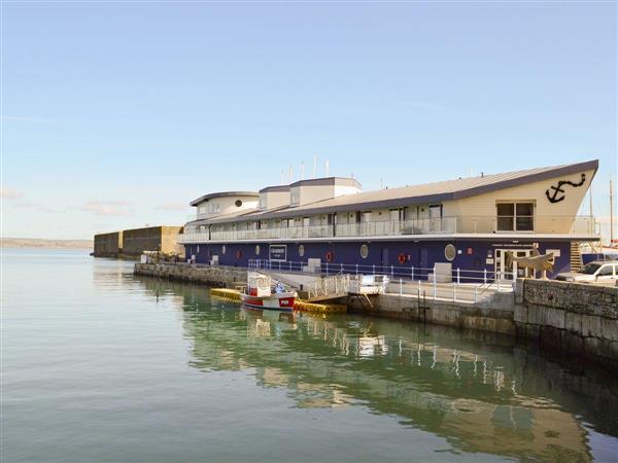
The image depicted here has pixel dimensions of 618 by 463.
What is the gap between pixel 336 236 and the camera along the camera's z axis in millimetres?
45219

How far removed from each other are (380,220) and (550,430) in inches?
1096

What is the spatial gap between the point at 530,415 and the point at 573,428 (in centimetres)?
135

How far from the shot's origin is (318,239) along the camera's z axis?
1836 inches

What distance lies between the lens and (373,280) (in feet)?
118

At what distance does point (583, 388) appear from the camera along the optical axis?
1936cm

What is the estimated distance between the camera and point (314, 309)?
38.1 metres

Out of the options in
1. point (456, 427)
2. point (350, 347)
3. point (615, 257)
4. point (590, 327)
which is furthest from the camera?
point (615, 257)

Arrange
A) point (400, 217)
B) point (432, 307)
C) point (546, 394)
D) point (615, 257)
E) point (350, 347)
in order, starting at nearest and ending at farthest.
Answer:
point (546, 394)
point (350, 347)
point (432, 307)
point (400, 217)
point (615, 257)

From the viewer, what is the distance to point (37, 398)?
706 inches

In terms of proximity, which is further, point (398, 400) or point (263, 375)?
point (263, 375)

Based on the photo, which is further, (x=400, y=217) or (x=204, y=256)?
(x=204, y=256)

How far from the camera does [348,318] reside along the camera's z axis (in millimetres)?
35500

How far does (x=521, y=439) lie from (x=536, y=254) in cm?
1862

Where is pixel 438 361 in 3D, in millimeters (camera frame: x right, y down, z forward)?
(5371, 5414, 23547)

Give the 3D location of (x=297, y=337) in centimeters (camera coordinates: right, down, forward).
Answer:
(-61, 553, 2939)

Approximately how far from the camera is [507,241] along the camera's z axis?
3419cm

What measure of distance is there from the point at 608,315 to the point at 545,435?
860 cm

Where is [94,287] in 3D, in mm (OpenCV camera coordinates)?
(-23284, 6086, 61438)

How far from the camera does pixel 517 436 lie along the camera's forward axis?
1490 centimetres

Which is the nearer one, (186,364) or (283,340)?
(186,364)

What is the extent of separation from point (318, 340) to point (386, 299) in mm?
7421

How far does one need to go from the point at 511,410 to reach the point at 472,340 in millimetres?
11049
